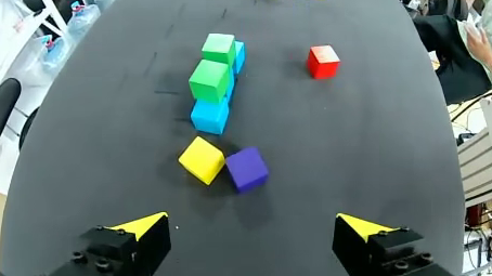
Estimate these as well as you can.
**Question:** Can you estimate how wide the yellow cube at pixel column 203, row 160 actually is in inches? Just the number.
**Answer:** 1.4

**Question:** Would the purple cube at pixel column 248, row 171 go between two walls 0.6 in apart? True or false?
**Answer:** False

**Question:** Distance of the yellow cube at pixel column 203, row 160 relative to the purple cube at pixel column 248, row 171 in inches? Just the number.
**Answer:** 1.7

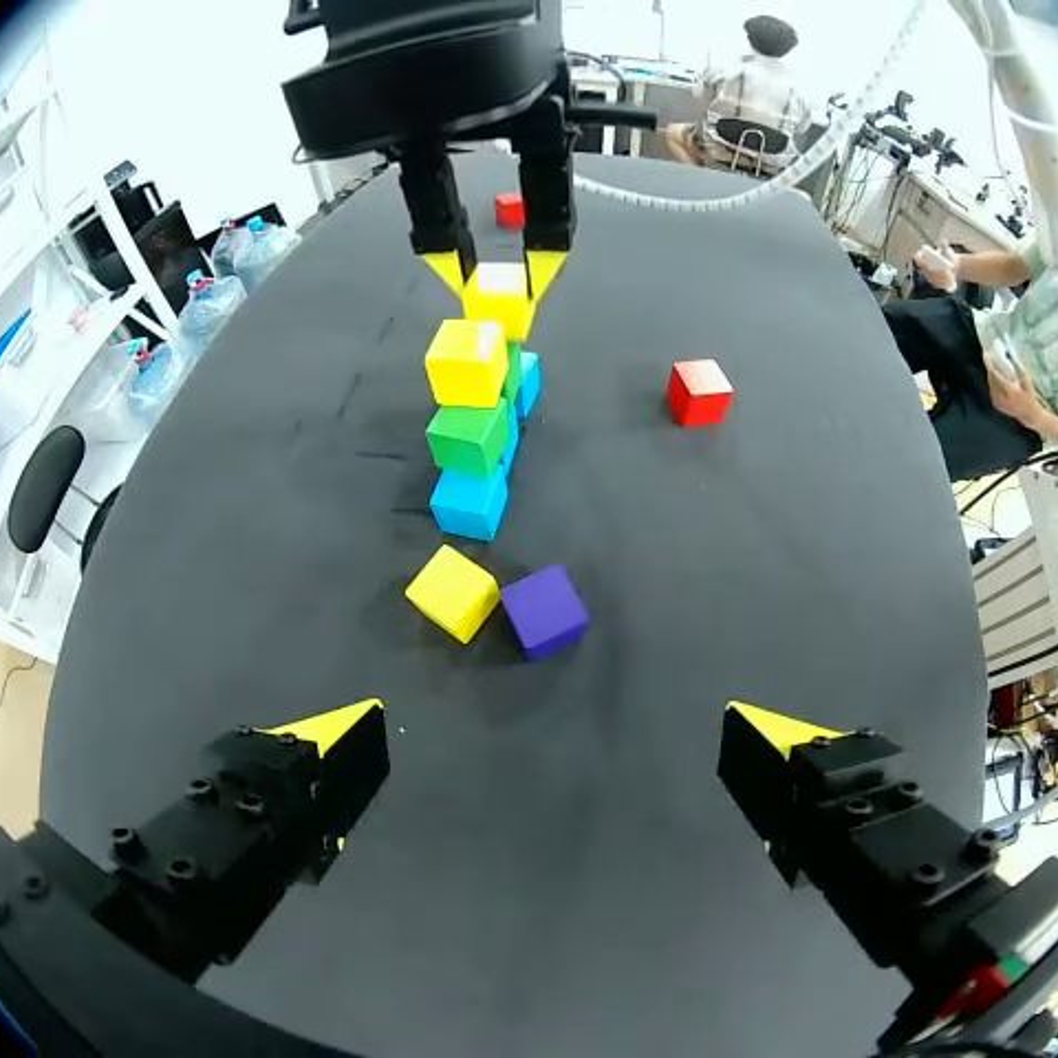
**Question:** Distance of the yellow cube at pixel column 455, row 594 relative to the red cube at pixel column 699, row 391 in inches? Just the number.
**Answer:** 7.1

